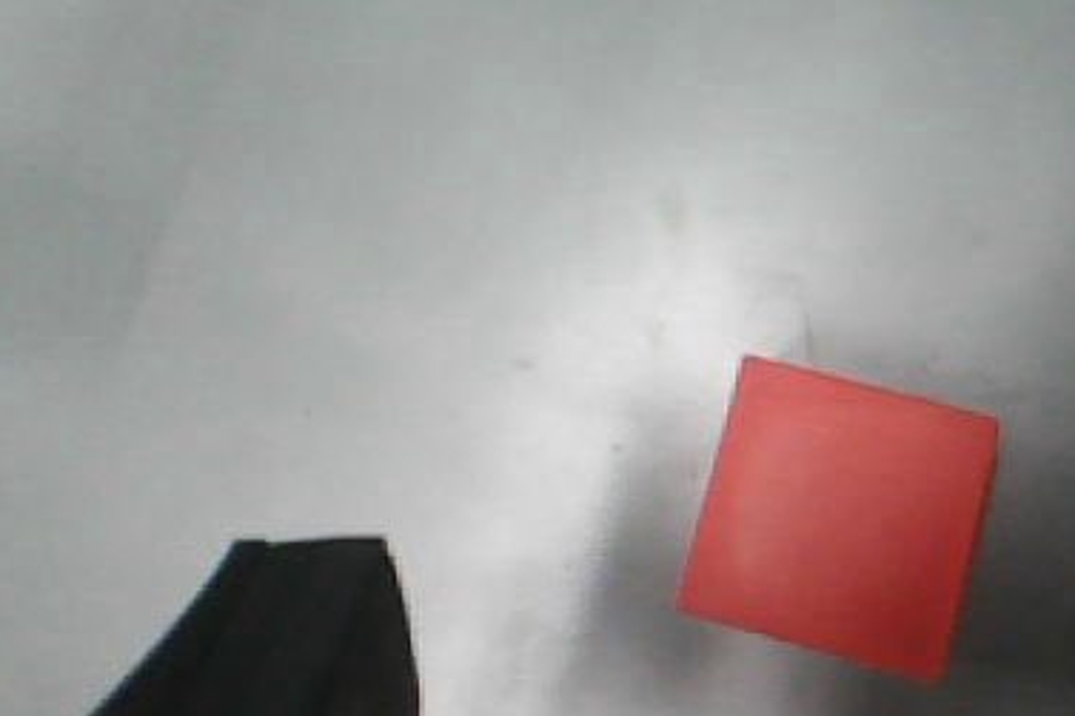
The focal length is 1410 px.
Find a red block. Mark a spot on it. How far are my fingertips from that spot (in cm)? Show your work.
Where the fingertips would meet: pixel (746, 618), depth ~ 12.0 cm
Red block: pixel (836, 540), depth ~ 18.0 cm
Forward = object depth - fingertip depth = 18.0 - 12.0 = 6.0 cm
Right of the fingertips ~ 1.2 cm
Down from the fingertips ~ 0.5 cm
Total distance = sqrt(forward**2 + right**2 + down**2) = sqrt(6.0**2 + 1.2**2 + 0.5**2) = 6.1 cm
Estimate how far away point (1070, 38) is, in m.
0.224
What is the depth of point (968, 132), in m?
0.224
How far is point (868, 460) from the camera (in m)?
0.181
